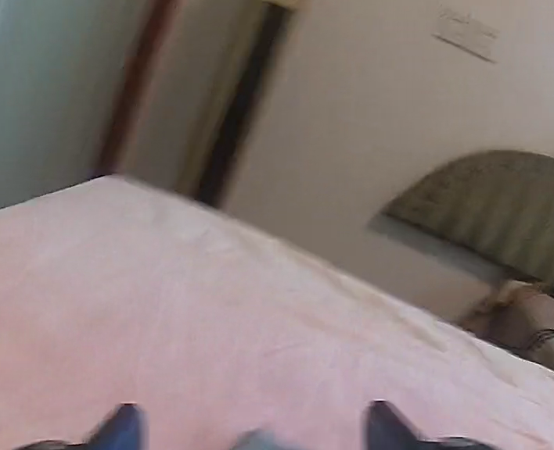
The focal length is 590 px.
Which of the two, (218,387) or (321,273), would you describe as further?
(321,273)

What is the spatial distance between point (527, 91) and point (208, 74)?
840mm

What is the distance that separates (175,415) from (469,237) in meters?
1.263

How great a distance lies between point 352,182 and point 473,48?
482 mm

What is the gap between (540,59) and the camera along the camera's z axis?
1.415 meters

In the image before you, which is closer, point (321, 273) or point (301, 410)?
point (301, 410)

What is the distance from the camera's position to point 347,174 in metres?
1.510

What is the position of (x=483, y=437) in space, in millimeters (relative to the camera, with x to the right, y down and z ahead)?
(192, 191, 492)

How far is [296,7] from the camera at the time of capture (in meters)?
1.253

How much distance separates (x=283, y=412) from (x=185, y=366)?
0.260 feet

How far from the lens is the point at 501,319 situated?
1.343 meters

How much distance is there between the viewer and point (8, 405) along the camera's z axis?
29.4cm

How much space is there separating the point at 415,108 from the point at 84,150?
84.8cm

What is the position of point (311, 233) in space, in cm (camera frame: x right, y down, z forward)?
(9.0, 2.3, 155.5)

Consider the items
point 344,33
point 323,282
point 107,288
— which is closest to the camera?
point 107,288

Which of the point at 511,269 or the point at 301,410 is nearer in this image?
the point at 301,410

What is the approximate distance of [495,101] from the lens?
144.2cm

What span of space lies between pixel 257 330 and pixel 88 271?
0.158 meters

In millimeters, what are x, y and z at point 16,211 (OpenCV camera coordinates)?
(-256, -17, 539)

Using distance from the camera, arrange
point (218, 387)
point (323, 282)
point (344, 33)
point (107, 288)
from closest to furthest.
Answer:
point (218, 387)
point (107, 288)
point (323, 282)
point (344, 33)

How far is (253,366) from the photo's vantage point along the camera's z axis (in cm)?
45.7

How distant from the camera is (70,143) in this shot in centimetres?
133.1

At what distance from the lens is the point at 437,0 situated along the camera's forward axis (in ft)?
4.629
